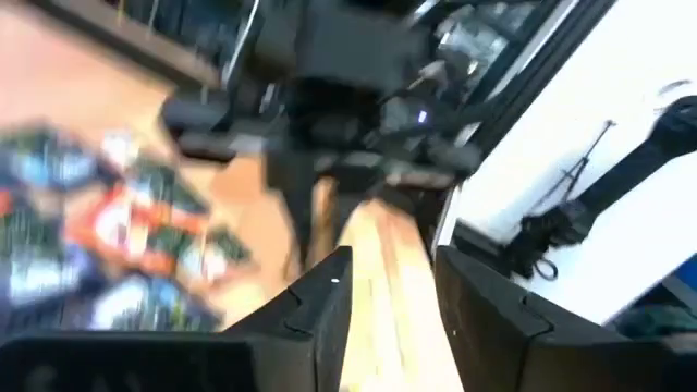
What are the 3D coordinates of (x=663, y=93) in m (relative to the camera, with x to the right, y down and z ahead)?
(2.285, -0.777, 2.557)

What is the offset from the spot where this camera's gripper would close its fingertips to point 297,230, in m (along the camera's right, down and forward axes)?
(-0.040, -0.002, 0.087)

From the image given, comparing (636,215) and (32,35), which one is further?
(636,215)

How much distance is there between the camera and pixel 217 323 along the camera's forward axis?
0.26 meters

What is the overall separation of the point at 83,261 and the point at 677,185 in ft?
10.52

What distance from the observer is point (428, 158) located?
0.22 meters

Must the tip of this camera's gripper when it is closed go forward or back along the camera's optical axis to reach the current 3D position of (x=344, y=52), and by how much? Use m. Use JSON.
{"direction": "forward", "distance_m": 0.056}

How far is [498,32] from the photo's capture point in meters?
2.93

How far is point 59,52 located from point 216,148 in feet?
1.26

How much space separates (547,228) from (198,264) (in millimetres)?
636

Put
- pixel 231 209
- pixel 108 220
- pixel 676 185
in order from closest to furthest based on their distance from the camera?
pixel 108 220 < pixel 231 209 < pixel 676 185

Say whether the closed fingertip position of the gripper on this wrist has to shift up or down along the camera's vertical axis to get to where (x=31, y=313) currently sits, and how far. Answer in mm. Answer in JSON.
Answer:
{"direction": "down", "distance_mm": 44}

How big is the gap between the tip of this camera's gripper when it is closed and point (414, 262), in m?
0.43

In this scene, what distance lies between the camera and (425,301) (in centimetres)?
45.8

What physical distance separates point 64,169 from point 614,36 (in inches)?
127.05

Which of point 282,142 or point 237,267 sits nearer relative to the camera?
point 282,142

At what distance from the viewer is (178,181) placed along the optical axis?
362 mm

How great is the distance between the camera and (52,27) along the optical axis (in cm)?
47.1

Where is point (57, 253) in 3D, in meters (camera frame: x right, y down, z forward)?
(-0.192, 0.035, 0.227)

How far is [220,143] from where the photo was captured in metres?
0.20

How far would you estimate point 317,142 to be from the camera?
0.20m

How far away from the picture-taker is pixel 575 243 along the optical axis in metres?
0.67

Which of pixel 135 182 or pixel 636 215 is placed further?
pixel 636 215

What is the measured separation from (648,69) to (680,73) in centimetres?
20.2

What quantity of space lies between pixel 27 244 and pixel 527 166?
322.2cm

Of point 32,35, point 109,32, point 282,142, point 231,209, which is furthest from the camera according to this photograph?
point 109,32

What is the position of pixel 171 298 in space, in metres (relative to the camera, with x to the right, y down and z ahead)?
(-0.129, 0.071, 0.250)
